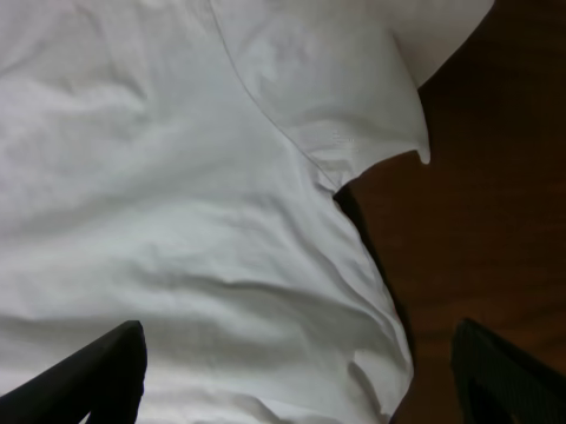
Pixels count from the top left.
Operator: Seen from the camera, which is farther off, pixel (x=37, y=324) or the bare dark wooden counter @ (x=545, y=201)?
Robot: Pixel (x=37, y=324).
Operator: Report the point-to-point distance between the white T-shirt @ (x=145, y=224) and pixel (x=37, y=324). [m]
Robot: Approximately 0.112 metres.
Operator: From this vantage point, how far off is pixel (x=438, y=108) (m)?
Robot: Approximately 0.252 metres.
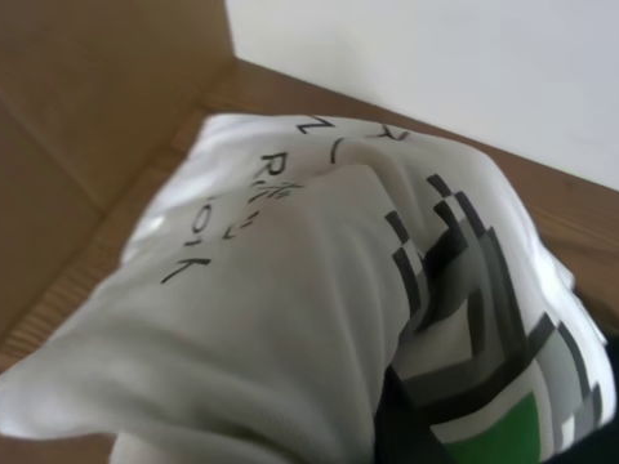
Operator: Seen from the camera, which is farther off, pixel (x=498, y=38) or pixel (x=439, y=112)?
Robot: Pixel (x=439, y=112).
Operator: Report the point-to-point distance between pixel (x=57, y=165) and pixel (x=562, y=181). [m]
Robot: Approximately 0.426 metres.
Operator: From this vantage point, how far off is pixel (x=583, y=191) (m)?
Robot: Approximately 0.376 metres.
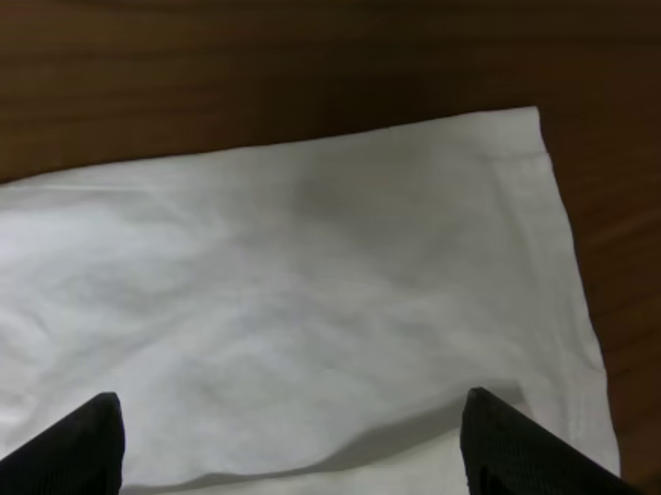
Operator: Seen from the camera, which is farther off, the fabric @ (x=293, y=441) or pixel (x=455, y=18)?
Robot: Pixel (x=455, y=18).
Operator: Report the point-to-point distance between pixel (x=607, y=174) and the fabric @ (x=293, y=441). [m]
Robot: Approximately 0.177 metres.
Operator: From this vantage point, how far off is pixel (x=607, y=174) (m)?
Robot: Approximately 0.223 metres.
